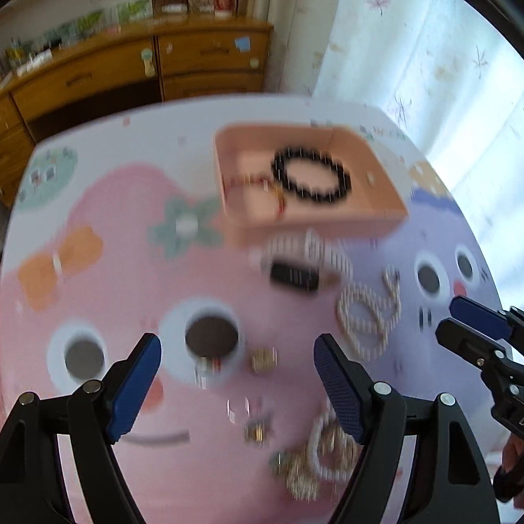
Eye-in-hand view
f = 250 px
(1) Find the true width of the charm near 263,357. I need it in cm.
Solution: 2.1 cm
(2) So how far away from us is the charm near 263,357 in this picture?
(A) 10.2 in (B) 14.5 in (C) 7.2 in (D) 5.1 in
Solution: (C) 7.2 in
